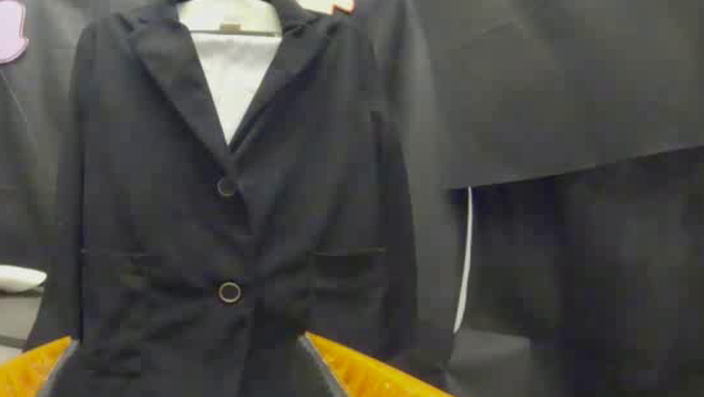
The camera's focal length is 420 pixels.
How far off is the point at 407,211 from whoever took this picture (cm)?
roughly 52.2 centimetres

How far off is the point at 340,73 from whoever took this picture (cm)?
roughly 48.8 centimetres

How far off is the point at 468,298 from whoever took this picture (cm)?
roughly 97.4 centimetres

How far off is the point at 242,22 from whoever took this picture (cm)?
roughly 48.5 centimetres

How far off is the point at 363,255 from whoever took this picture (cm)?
roughly 44.7 centimetres

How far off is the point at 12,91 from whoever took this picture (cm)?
roughly 68.7 centimetres

